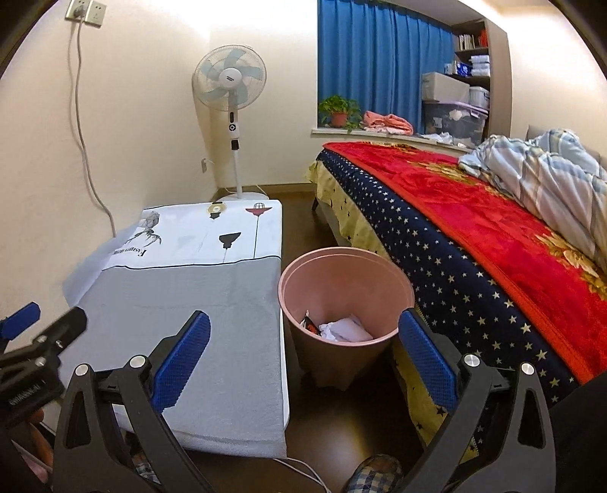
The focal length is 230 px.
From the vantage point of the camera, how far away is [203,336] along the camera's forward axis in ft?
0.33

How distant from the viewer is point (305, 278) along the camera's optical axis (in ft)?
1.62

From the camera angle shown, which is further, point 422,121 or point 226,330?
point 422,121

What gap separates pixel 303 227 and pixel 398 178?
0.85 m

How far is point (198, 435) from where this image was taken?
177 millimetres

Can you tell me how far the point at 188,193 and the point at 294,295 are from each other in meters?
0.96

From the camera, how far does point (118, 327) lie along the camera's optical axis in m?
0.30

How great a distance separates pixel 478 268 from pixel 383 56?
2553 millimetres

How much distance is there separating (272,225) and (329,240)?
0.68 m

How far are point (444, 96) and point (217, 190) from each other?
237.5 centimetres

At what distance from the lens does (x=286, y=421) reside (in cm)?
20.4

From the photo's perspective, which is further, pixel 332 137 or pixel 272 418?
pixel 332 137

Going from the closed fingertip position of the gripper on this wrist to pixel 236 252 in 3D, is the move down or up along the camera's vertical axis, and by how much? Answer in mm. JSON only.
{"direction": "up", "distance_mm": 29}

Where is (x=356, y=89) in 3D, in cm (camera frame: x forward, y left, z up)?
(191.1, -54.3, 161.3)

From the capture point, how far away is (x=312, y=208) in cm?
148.9

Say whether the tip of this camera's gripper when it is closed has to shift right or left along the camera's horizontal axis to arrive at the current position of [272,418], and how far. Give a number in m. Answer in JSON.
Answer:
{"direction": "left", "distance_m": 0.034}

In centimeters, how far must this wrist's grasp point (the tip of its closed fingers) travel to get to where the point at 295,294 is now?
35.1

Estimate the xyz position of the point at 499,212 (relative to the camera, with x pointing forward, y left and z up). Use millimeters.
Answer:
(388, -451, 84)

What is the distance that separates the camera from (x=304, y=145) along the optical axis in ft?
5.29

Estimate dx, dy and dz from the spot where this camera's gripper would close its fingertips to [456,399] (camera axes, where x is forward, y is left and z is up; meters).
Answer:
(-0.079, -0.048, -0.011)

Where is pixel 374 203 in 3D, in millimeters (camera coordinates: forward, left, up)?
(537, -171, 109)

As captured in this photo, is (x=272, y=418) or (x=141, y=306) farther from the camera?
(x=141, y=306)

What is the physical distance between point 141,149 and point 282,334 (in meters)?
0.78

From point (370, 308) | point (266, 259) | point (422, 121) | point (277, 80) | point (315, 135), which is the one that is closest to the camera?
point (266, 259)

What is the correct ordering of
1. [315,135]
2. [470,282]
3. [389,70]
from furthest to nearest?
[389,70] > [315,135] > [470,282]

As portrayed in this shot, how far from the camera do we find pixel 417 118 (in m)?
2.05

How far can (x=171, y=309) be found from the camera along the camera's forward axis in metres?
0.35
